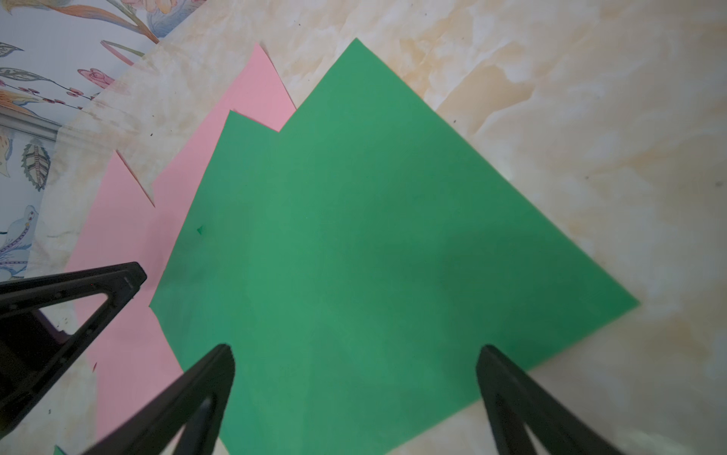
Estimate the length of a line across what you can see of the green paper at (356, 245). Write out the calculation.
True span ≈ 18.7 cm
Edge pixels: (285, 125), (454, 413)
Span in pixels = √((454 − 285)² + (413 − 125)²) = 334 px
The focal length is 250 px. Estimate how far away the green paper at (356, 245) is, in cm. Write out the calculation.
Distance from the camera = focal length × true span ÷ span in pixels = 250 × 18.7 ÷ 334 = 14.0 cm
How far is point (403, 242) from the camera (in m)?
0.129
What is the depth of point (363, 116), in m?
0.156
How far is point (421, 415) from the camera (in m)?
0.113
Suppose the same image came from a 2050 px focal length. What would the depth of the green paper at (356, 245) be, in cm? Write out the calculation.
Distance from the camera = focal length × true span ÷ span in pixels = 2050 × 18.7 ÷ 334 = 114.8 cm
